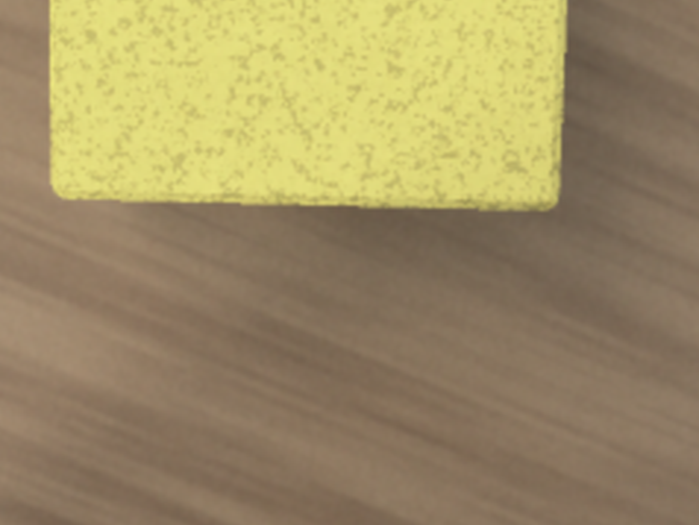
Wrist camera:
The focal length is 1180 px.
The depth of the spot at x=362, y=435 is 28.1 cm.
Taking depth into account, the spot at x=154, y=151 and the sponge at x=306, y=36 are 3.7 cm apart.
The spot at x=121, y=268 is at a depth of 27.7 cm.
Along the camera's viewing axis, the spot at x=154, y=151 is 23.3 cm out.
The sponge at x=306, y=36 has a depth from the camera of 22.8 cm.
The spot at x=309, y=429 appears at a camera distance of 28.1 cm.
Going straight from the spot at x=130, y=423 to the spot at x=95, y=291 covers 3.2 cm.
